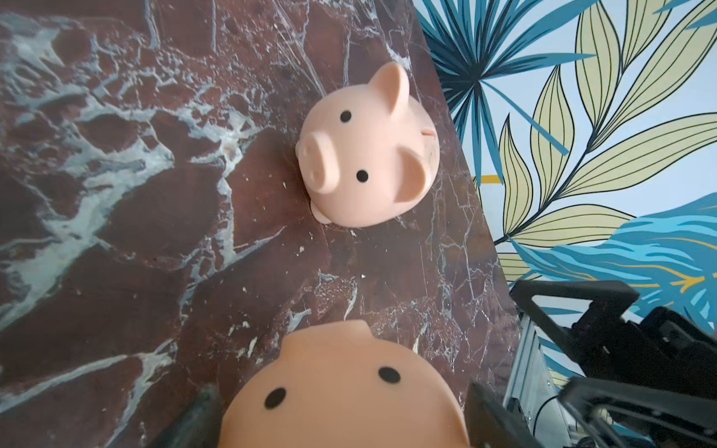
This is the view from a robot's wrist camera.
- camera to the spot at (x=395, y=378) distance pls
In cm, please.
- ~9.4 cm
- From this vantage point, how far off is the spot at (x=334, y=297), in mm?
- ~246 mm
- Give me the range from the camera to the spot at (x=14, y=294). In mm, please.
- ~113 mm
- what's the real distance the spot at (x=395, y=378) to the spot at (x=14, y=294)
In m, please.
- ~0.163 m
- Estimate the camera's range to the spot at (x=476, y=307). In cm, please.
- ~45.5 cm
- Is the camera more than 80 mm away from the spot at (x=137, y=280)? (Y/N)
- Y
